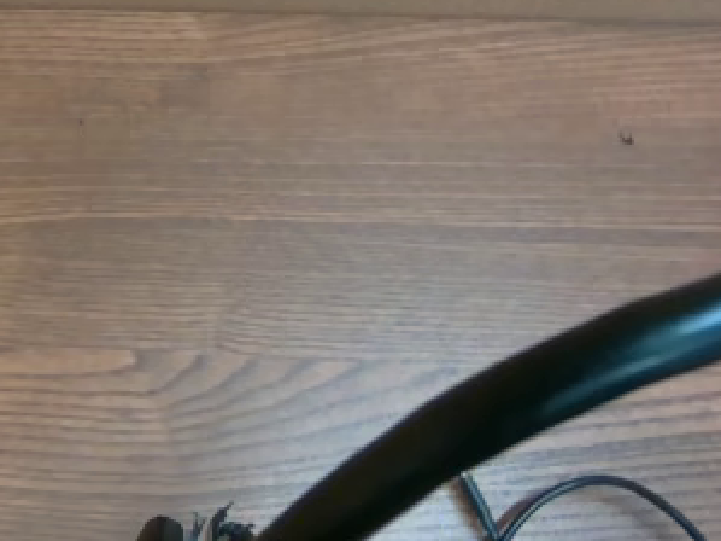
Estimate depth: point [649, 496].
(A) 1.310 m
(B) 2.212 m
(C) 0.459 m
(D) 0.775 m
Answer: C
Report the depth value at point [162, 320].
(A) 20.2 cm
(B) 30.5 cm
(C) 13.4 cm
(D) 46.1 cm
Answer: D
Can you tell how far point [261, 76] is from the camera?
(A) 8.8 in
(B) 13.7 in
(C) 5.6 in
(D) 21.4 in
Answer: D
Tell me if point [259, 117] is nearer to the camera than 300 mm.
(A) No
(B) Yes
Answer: A
